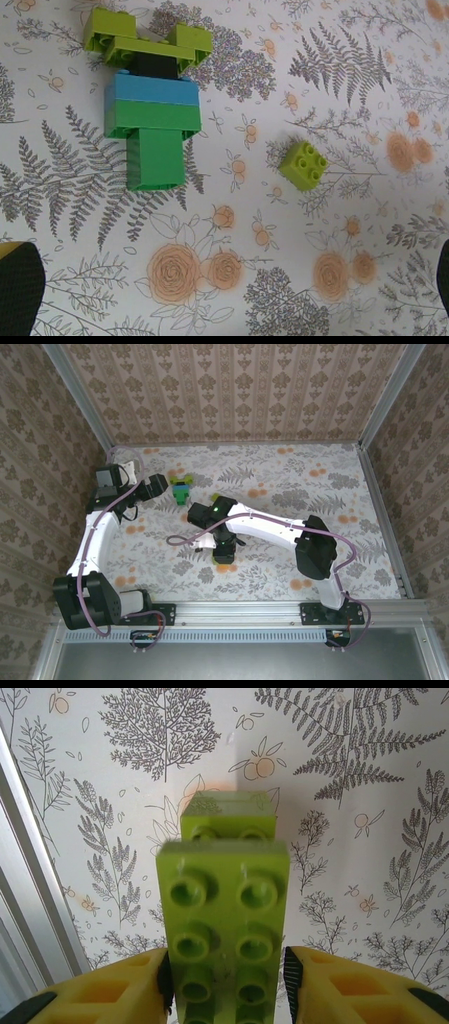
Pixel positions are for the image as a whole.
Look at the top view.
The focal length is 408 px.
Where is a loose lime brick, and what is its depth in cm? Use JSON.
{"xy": [303, 163], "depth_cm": 35.4}
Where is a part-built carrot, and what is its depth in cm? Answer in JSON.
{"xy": [151, 101], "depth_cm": 28.6}
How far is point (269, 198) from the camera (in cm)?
34.9
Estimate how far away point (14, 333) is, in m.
0.084
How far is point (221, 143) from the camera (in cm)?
34.3
